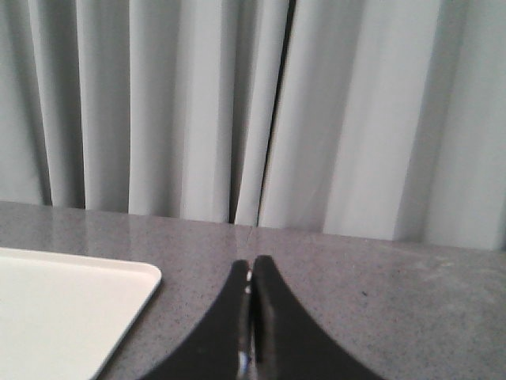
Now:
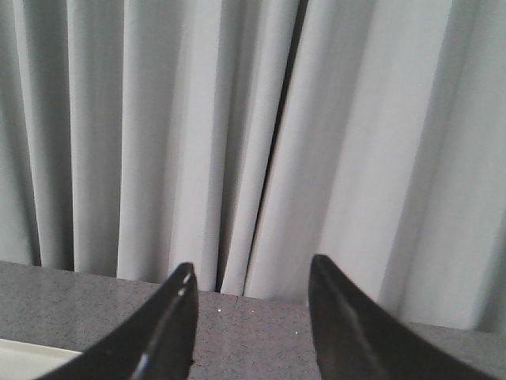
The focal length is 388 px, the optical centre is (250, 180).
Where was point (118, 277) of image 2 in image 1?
[131, 212]
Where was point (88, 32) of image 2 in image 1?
out of view
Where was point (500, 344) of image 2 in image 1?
out of view
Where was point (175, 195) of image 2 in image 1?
[185, 123]
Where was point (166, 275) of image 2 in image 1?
[178, 211]
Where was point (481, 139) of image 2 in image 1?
[496, 43]
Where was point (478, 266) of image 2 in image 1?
[500, 180]
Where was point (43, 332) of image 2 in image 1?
[55, 248]
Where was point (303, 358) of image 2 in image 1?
[322, 267]
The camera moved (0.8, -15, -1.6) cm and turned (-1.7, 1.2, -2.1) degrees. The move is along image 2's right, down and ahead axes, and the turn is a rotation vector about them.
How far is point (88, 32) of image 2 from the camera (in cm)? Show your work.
Match in image 1: out of view, so can't triangulate
Depth ≈ 61.9 cm
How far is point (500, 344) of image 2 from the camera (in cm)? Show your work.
Match in image 1: out of view, so can't triangulate
Depth ≈ 65.2 cm
